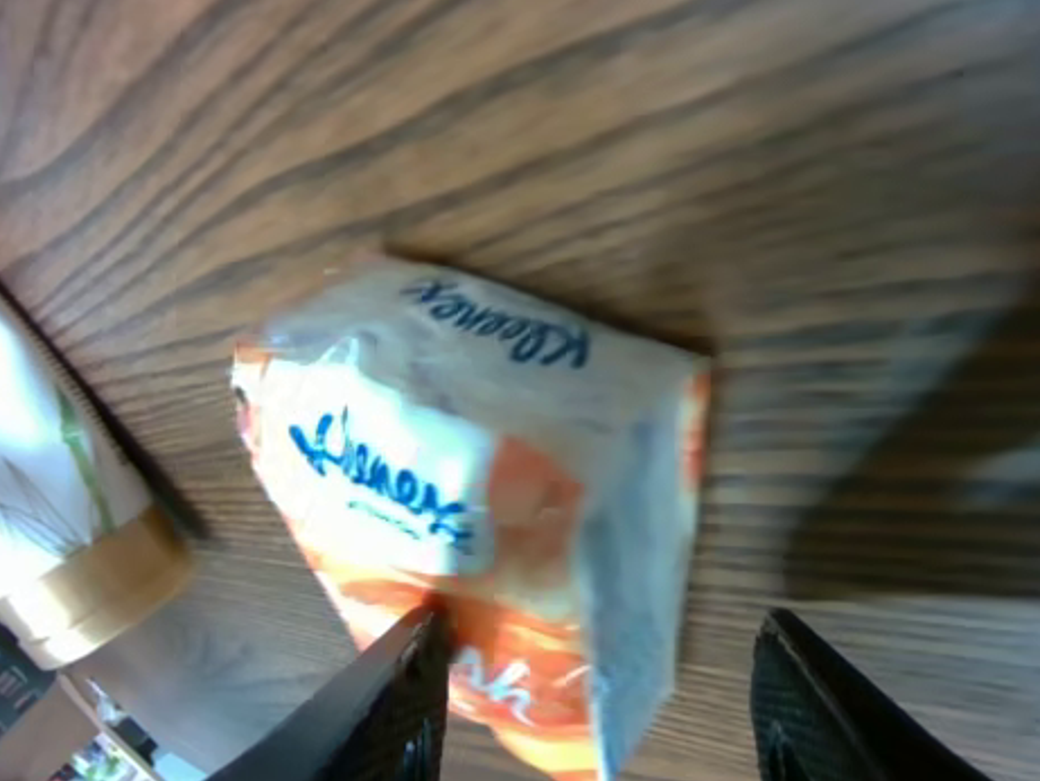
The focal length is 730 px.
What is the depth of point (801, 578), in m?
0.099
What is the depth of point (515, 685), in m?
0.092
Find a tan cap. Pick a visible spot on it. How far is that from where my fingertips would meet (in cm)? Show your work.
Where the fingertips would meet: at (594, 649), depth ≈ 9.5 cm
Tan cap: at (129, 574), depth ≈ 20.4 cm
Forward = object depth − fingertip depth = 20.4 − 9.5 = 10.9 cm
Right of the fingertips ≈ -13.1 cm
Down from the fingertips ≈ 1.9 cm
Distance = √(forward² + right² + down²) = √(10.9² + (-13.1)² + 1.9²) = 17.1 cm
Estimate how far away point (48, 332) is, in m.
0.198
